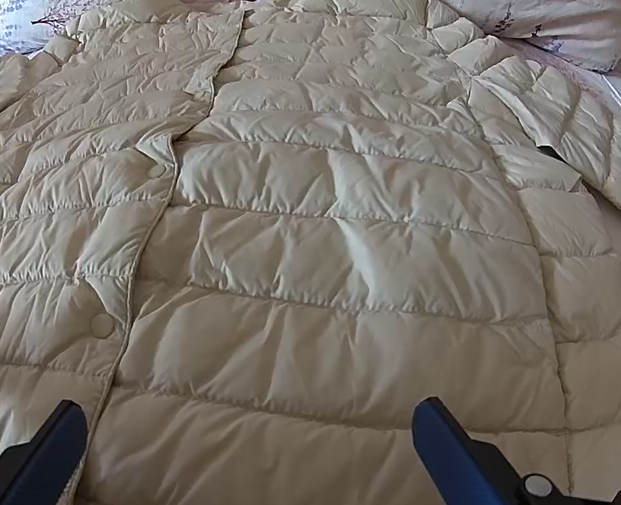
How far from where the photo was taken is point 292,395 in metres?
0.13

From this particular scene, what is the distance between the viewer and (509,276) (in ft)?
0.56

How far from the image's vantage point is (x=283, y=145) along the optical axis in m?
0.21

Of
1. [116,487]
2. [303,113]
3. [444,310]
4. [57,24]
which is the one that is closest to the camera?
[116,487]

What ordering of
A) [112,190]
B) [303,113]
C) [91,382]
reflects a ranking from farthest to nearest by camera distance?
[303,113] > [112,190] > [91,382]

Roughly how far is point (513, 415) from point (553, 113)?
8.73 inches

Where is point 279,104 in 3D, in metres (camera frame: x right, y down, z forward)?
(-0.018, -0.097, 0.244)

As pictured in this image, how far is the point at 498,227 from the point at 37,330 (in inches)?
8.98

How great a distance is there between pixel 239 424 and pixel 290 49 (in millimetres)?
296

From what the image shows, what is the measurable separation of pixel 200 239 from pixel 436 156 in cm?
13.9

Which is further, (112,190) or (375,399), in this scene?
(112,190)

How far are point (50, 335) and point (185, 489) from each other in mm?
93

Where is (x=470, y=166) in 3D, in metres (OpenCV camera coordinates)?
(0.094, -0.051, 0.215)

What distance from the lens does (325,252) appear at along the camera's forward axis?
0.564ft

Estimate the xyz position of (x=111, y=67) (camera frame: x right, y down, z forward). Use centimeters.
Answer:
(-17.1, -17.3, 29.7)

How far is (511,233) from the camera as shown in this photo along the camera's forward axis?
0.610ft

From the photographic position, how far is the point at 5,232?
18.8 centimetres

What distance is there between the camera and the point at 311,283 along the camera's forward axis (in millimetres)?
163

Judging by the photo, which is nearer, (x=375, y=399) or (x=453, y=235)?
(x=375, y=399)

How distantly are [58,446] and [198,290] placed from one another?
0.291ft

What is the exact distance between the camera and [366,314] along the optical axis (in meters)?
0.16

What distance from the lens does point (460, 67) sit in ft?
0.99

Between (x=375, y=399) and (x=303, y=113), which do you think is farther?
(x=303, y=113)
